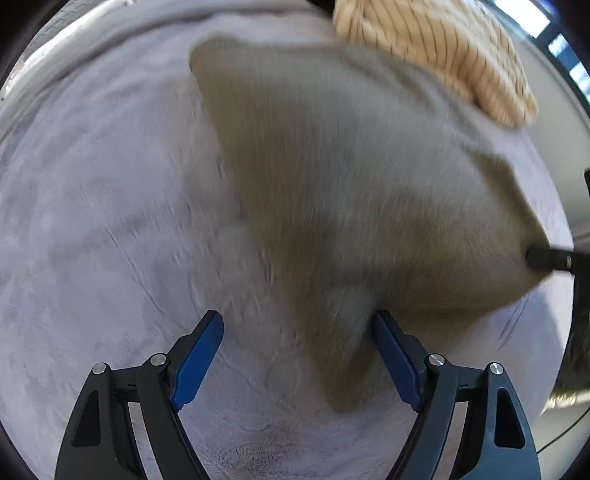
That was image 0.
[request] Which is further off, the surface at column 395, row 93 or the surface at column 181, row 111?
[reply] the surface at column 395, row 93
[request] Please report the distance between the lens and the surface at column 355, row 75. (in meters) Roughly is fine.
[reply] 0.17 meters
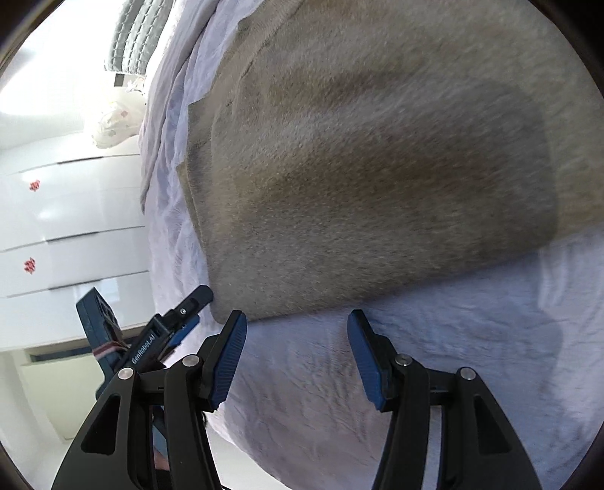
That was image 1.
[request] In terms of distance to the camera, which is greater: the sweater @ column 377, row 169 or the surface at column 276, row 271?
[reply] the surface at column 276, row 271
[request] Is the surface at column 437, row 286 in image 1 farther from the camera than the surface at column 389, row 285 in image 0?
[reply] no
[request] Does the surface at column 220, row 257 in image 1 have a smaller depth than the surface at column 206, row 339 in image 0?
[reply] no
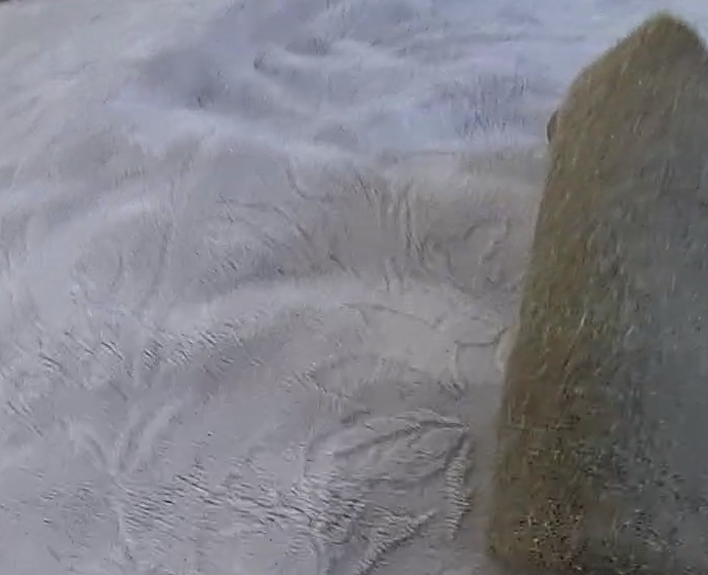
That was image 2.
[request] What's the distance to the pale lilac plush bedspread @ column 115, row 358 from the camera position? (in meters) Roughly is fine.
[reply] 0.16 meters
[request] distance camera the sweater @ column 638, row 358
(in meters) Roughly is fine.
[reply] 0.11 meters
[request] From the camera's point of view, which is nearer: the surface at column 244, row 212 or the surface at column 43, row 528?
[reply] the surface at column 43, row 528
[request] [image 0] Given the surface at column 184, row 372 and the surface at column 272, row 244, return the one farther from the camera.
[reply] the surface at column 272, row 244
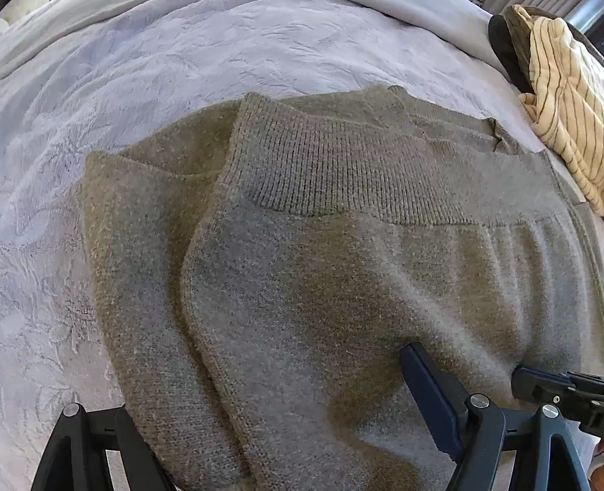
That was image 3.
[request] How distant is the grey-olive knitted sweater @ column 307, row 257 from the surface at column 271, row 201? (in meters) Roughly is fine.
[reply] 0.03 meters
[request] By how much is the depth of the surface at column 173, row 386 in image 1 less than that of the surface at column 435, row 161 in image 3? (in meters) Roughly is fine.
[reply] 0.11 meters
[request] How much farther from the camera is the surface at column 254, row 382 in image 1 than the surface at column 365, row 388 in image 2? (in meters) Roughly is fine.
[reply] 0.04 meters
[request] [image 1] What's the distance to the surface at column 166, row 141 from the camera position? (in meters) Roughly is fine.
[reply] 0.38 meters
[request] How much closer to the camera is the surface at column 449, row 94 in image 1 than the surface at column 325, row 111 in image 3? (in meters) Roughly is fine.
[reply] 0.11 meters
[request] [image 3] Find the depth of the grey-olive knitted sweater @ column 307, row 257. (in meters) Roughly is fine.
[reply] 0.13 meters
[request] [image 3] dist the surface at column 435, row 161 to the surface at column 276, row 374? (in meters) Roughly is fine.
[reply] 0.17 meters
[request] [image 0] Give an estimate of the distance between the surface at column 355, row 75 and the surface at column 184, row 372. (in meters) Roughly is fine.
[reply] 0.26 meters
